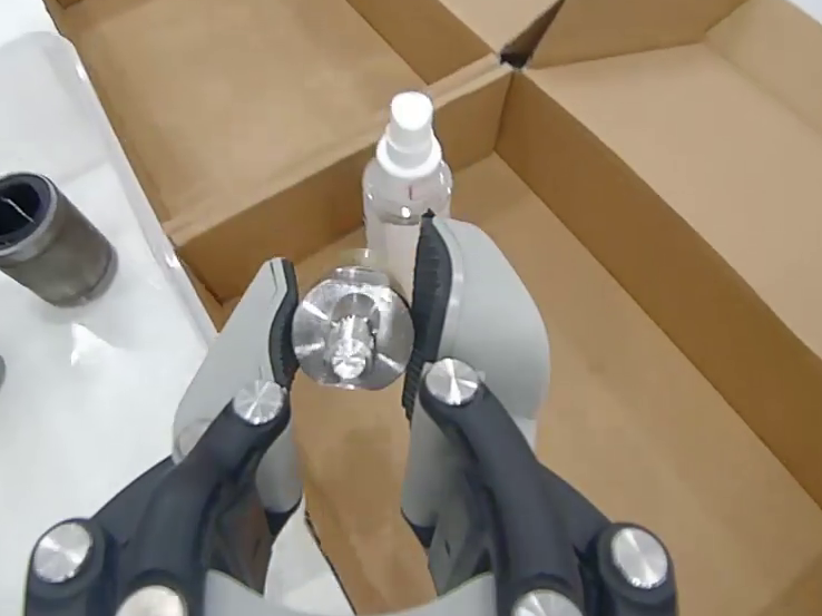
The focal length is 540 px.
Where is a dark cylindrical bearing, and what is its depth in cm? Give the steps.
Pixel: (52, 236)
Edges: (15, 280), (68, 200)
Size in the image = √((68 − 15)² + (280 − 200)²) = 96 px
Real size ≈ 5.0 cm
Depth = focal length × real size ÷ size in the image = 540 × 5.0 ÷ 96 = 28.1 cm
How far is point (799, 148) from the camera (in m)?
0.338
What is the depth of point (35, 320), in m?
0.322
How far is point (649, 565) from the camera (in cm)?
6.7
